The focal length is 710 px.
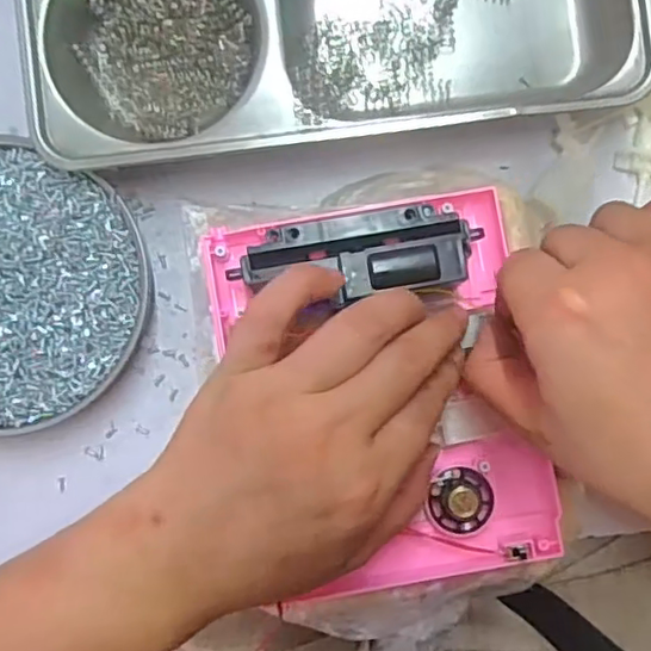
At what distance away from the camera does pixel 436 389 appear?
0.276 meters

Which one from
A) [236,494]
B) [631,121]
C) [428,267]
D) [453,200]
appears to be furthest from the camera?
[631,121]

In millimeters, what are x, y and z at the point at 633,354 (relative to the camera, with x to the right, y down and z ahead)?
(92, 9, 211)

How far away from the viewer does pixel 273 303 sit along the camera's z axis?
0.815 feet

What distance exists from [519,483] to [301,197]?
0.171 m

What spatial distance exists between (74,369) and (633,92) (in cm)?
28.3

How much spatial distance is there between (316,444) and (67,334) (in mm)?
156

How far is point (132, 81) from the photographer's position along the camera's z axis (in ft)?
1.107

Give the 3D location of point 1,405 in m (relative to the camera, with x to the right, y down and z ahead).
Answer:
(-0.147, 0.037, 0.329)

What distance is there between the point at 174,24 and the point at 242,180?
0.252 ft

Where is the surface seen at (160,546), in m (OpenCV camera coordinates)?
(-0.057, 0.077, 0.250)

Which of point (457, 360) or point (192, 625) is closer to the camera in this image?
point (192, 625)

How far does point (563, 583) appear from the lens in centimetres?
39.1

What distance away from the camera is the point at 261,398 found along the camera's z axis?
24.7 cm

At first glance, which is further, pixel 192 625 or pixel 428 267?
pixel 428 267

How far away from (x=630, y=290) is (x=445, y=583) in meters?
0.159

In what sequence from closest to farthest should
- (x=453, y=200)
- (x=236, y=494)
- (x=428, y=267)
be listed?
(x=236, y=494), (x=428, y=267), (x=453, y=200)

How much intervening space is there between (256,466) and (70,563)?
76mm

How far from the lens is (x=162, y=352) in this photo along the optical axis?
13.89 inches

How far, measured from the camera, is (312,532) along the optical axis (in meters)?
0.241

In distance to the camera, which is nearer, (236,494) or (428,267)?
(236,494)

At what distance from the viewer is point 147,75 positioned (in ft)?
1.100

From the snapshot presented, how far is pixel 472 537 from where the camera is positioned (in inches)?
12.22
